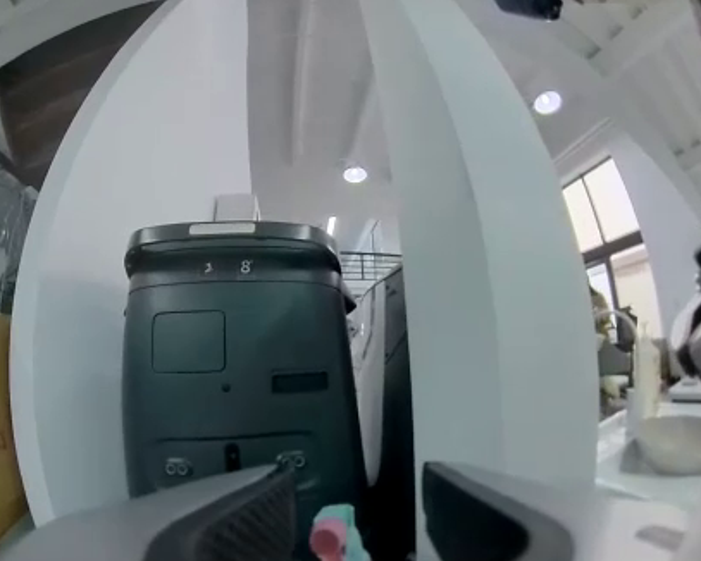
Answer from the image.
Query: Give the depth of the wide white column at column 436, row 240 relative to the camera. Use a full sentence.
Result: In camera coordinates, the wide white column at column 436, row 240 has a depth of 0.388 meters.
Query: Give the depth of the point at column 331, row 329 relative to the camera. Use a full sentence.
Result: In camera coordinates, the point at column 331, row 329 has a depth of 0.567 meters.
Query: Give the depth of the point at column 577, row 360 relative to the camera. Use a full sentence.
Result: In camera coordinates, the point at column 577, row 360 has a depth of 0.270 meters.
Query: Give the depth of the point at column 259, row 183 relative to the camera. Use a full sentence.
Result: In camera coordinates, the point at column 259, row 183 has a depth of 6.702 meters.
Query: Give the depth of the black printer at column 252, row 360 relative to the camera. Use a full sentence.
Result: In camera coordinates, the black printer at column 252, row 360 has a depth of 0.480 meters.
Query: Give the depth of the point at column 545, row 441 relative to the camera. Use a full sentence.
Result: In camera coordinates, the point at column 545, row 441 has a depth of 0.226 meters.
